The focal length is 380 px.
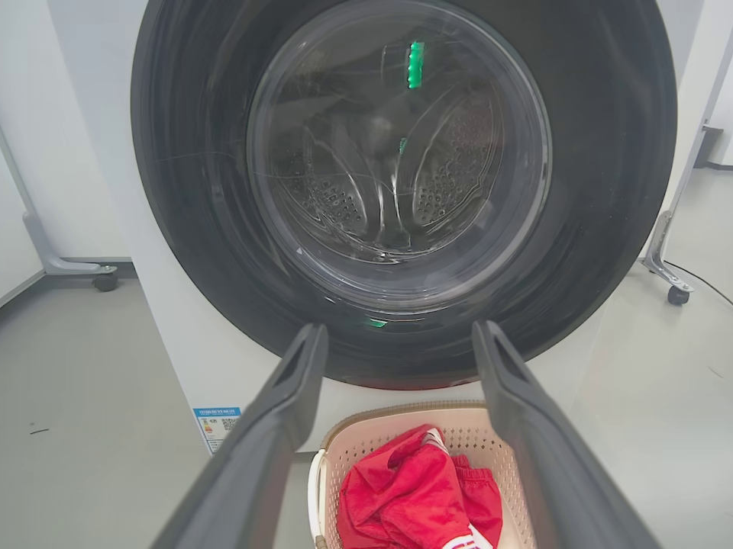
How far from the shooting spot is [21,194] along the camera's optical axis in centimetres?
90.8

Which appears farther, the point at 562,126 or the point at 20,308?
the point at 20,308

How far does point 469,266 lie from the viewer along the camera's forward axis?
0.43m

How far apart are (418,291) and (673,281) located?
3.142ft

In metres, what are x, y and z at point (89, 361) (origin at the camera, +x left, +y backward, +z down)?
(0.576, -0.812, 0.182)

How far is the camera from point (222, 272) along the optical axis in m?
0.40

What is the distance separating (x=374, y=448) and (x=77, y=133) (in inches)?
35.90

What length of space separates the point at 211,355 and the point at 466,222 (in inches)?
13.93

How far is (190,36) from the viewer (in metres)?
0.30

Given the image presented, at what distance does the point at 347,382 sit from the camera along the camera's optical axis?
43.4cm

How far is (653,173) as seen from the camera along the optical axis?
28.3 cm

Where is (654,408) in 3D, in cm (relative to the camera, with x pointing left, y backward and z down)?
(-54.0, -65.5, 25.3)

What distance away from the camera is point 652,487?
52.4cm

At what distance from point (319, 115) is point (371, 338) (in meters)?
0.25

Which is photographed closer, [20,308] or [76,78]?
[76,78]

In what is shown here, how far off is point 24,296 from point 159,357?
550 millimetres

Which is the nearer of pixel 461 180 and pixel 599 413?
pixel 461 180

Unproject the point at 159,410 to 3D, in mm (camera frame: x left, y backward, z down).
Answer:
(367, -691, 244)

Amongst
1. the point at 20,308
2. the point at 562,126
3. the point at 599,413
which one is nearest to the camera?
the point at 562,126

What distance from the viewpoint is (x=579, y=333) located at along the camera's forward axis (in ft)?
1.56

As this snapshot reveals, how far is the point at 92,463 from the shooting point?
0.60 metres

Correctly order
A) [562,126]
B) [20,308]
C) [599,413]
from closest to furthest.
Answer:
1. [562,126]
2. [599,413]
3. [20,308]

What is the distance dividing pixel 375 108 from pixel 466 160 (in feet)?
0.36
